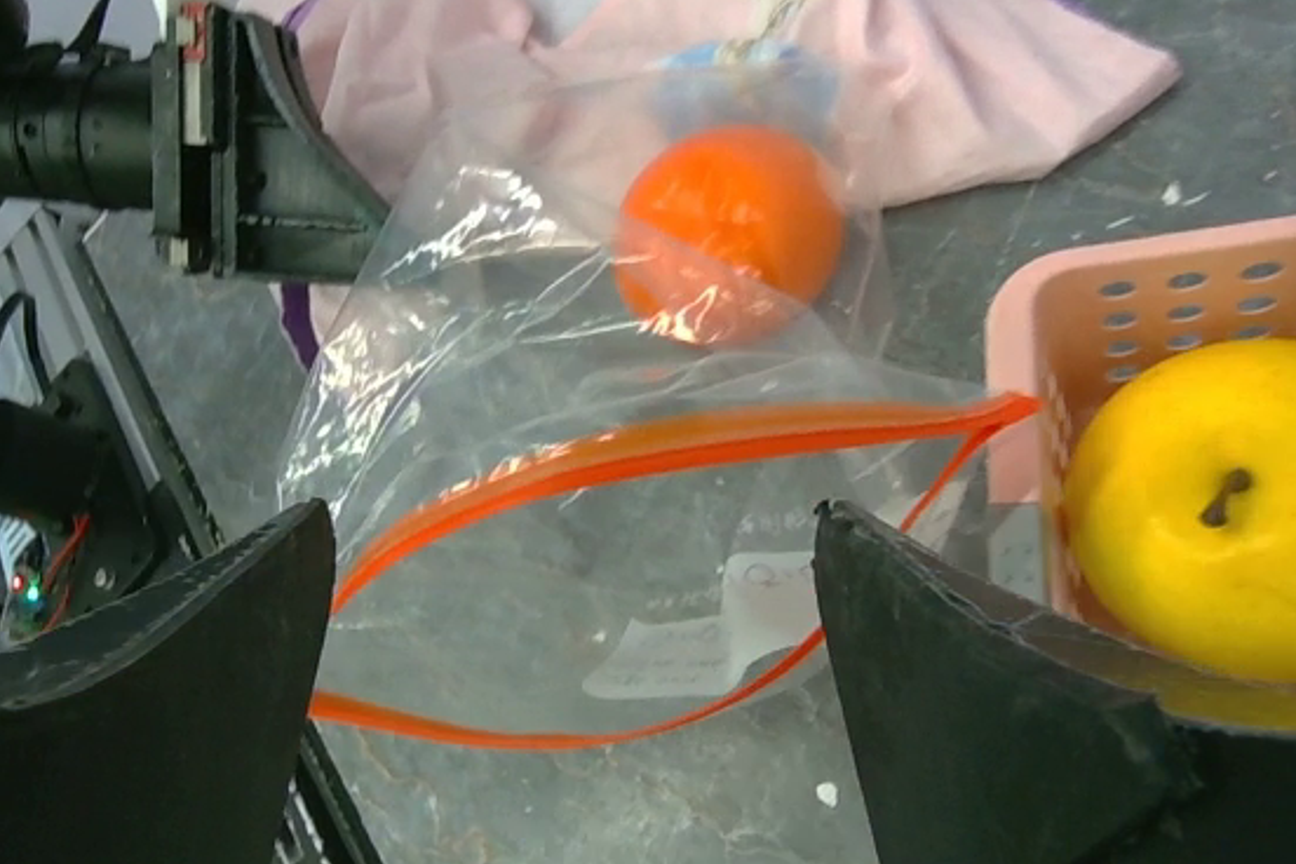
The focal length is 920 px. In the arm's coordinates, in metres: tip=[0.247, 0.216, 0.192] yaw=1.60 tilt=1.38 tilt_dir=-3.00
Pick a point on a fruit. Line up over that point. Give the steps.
Fruit: at (1200, 475)
Spot straight below the gripper: (848, 683)
Gap right in the image ≈ 0.101 m
Gap up in the image ≈ 0.025 m
Image right, in the arm's axes = (cos(yaw), sin(yaw)) = (cos(1.60), sin(1.60)) = (-0.029, 1.000)
Image up, in the arm's axes = (-sin(yaw), cos(yaw)) = (-1.000, -0.029)
Move = gap right · image right + gap up · image up = 0.101 · (-0.029, 1.000) + 0.025 · (-1.000, -0.029) = (-0.028, 0.100) m
Goal = tip + move = (0.247, 0.216) + (-0.028, 0.100) = (0.219, 0.316) m
Length of the move = √((-0.028)² + 0.100²) = 0.104 m
Lined up before moving (within 0.02 m)? 0.104 ≥ 0.02, so no
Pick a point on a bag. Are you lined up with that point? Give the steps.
Bag: at (611, 459)
Spot straight below the gripper: (848, 683)
Gap right in the image ≈ -0.009 m
Gap up in the image ≈ 0.024 m
Image right, in the arm's axes = (cos(yaw), sin(yaw)) = (cos(1.60), sin(1.60)) = (-0.029, 1.000)
Image up, in the arm's axes = (-sin(yaw), cos(yaw)) = (-1.000, -0.029)
Move = gap right · image right + gap up · image up = -0.009 · (-0.029, 1.000) + 0.024 · (-1.000, -0.029) = (-0.024, -0.010) m
Goal = tip + move = (0.247, 0.216) + (-0.024, -0.010) = (0.223, 0.206) m
Length of the move = √((-0.024)² + (-0.010)²) = 0.026 m
Lined up (within 0.02 m)? 0.026 ≥ 0.02, so no
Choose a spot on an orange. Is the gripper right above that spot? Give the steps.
Orange: at (731, 231)
Spot straight below the gripper: (848, 683)
Gap right in the image ≈ -0.006 m
Gap up in the image ≈ 0.139 m
Image right, in the arm's axes = (cos(yaw), sin(yaw)) = (cos(1.60), sin(1.60)) = (-0.029, 1.000)
Image up, in the arm's axes = (-sin(yaw), cos(yaw)) = (-1.000, -0.029)
Move = gap right · image right + gap up · image up = -0.006 · (-0.029, 1.000) + 0.139 · (-1.000, -0.029) = (-0.139, -0.010) m
Goal = tip + move = (0.247, 0.216) + (-0.139, -0.010) = (0.108, 0.206) m
Length of the move = √((-0.139)² + (-0.010)²) = 0.139 m
Lined up (within 0.02 m)? 0.139 ≥ 0.02, so no
